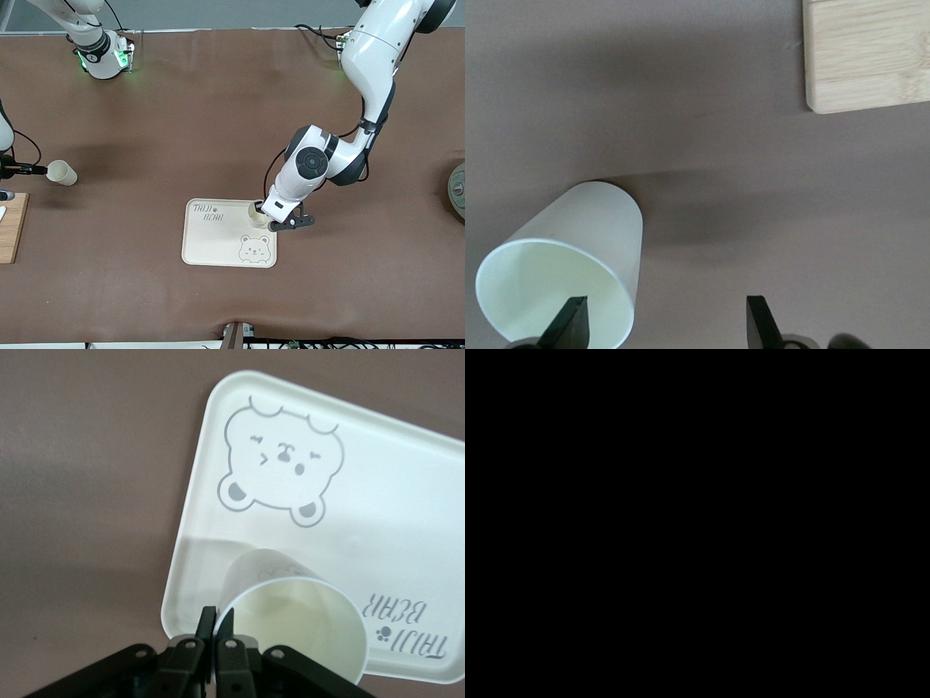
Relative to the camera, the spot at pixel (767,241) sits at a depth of 0.247 metres.
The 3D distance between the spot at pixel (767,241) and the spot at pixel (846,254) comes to 0.055 metres.
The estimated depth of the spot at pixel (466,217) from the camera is 0.248 metres.
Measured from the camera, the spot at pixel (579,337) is 0.144 metres away.
